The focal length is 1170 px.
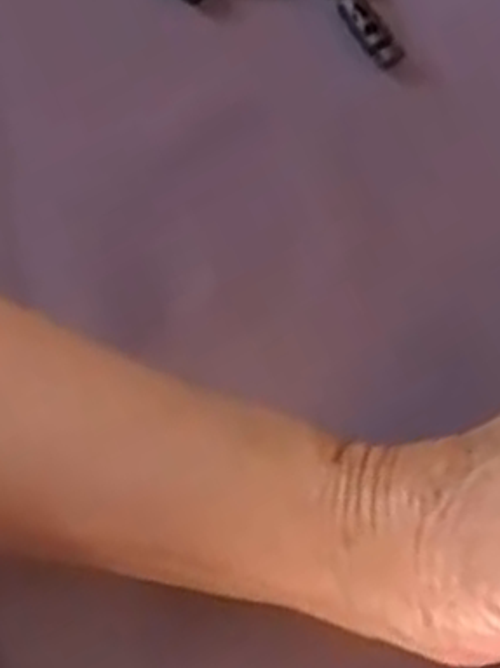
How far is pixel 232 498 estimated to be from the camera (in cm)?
25.6

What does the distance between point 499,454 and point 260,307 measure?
0.11 m

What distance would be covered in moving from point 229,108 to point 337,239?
51 mm

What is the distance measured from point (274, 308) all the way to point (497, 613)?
0.12m

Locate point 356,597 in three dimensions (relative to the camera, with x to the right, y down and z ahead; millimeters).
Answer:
(23, 56, 252)

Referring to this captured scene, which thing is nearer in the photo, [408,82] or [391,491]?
[391,491]

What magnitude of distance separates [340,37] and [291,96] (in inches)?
0.99

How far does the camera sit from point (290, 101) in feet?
1.12

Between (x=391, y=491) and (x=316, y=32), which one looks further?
(x=316, y=32)

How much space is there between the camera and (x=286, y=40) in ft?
1.14

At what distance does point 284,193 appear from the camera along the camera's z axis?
0.33 m

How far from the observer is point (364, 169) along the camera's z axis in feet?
1.10

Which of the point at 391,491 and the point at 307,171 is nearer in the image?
the point at 391,491

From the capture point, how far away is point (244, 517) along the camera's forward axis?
0.26 metres

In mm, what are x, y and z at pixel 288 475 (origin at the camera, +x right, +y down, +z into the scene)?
(8, 30, 254)

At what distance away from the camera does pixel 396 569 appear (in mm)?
244

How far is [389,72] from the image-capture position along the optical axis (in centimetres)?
34.8

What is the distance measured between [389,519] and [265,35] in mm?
167

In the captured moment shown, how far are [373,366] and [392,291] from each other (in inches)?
0.87

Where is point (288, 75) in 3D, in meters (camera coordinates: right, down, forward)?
(0.011, -0.077, 0.344)

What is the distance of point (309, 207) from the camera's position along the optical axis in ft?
1.09
